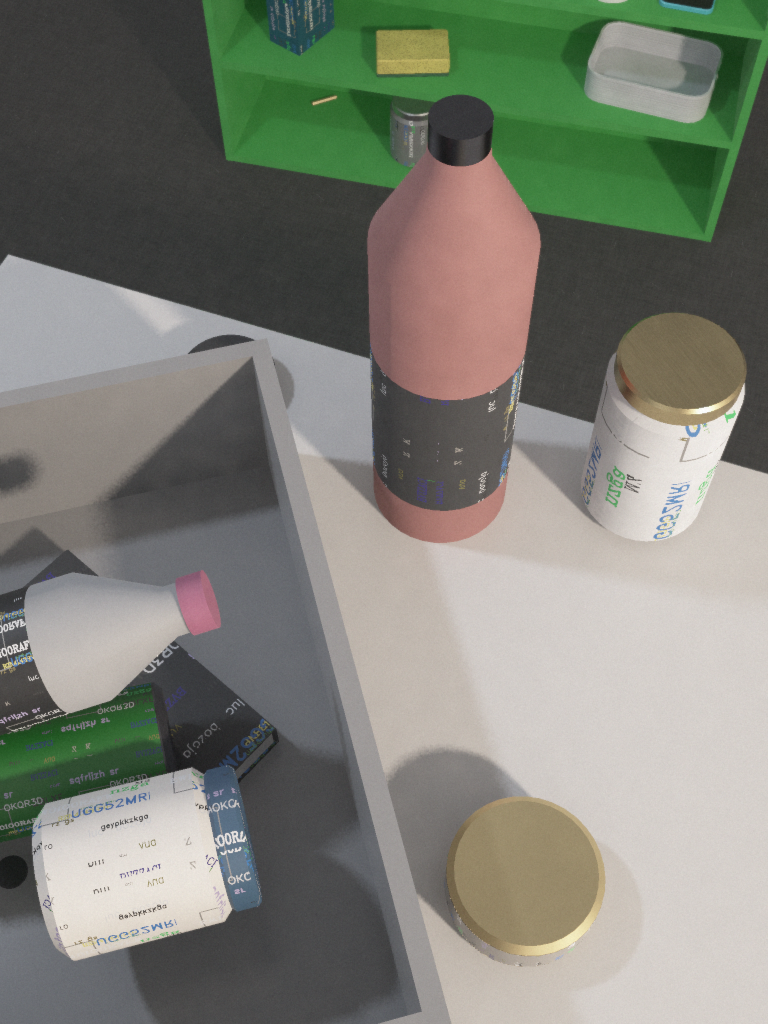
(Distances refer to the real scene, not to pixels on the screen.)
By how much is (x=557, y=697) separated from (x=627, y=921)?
0.443 ft

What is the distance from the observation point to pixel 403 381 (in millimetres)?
676

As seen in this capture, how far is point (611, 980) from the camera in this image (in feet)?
2.190

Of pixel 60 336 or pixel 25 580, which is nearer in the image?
pixel 25 580

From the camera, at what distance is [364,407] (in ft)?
2.843

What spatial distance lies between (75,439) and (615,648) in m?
0.355

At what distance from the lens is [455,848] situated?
2.202 ft

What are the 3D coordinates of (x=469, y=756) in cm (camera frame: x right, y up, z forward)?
(5.0, -14.4, 73.4)

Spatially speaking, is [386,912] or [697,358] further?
[697,358]

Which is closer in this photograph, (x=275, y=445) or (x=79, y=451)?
(x=275, y=445)

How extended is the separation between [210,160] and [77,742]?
5.573 feet

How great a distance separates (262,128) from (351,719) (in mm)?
1764

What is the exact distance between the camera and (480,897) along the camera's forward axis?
2.154 feet

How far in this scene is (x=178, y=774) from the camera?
62.0 centimetres

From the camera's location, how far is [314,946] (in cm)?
67.5

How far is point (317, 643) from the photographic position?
0.731 m

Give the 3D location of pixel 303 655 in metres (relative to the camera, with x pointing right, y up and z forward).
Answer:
(-0.049, -0.088, 0.765)
